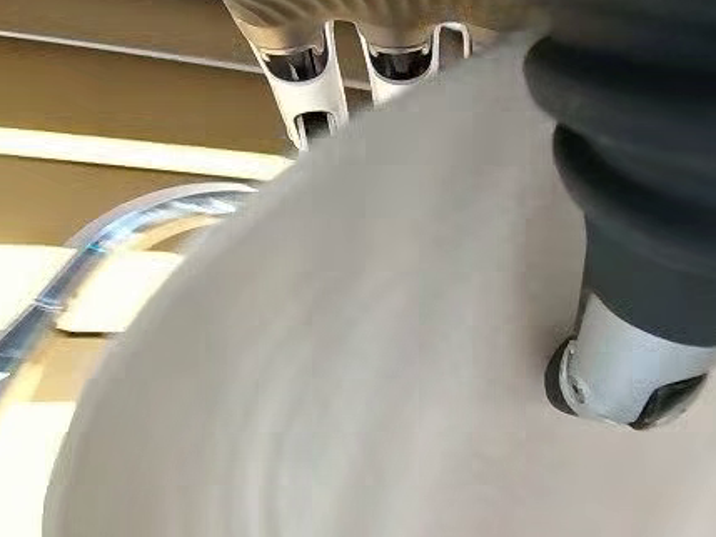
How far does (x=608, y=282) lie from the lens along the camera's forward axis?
0.07 meters

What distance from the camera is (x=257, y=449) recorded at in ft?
0.42

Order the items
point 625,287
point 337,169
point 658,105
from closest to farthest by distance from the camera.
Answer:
point 658,105 → point 625,287 → point 337,169

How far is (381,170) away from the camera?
0.11 metres

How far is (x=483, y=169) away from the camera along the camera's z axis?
0.351 ft

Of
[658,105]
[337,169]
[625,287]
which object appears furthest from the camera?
[337,169]

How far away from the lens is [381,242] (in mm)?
114

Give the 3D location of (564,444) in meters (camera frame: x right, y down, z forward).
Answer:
(0.052, 0.044, 0.125)

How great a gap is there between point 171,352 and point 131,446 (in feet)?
0.07

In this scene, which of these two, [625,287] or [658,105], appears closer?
[658,105]

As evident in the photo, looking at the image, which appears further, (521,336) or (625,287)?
(521,336)

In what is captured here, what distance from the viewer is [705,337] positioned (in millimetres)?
66

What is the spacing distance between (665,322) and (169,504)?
107 millimetres

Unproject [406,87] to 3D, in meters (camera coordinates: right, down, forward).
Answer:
(0.009, -0.034, 0.099)

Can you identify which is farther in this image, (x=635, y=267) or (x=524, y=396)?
(x=524, y=396)

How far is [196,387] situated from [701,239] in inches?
3.93

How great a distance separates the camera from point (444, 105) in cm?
10.1

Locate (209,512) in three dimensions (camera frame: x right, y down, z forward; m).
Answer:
(-0.034, 0.058, 0.129)

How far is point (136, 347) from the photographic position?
10.9 centimetres

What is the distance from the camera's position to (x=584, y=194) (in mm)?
63

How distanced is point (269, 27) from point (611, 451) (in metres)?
0.13

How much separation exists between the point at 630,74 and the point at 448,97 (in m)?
0.05

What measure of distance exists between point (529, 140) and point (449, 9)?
0.03 meters
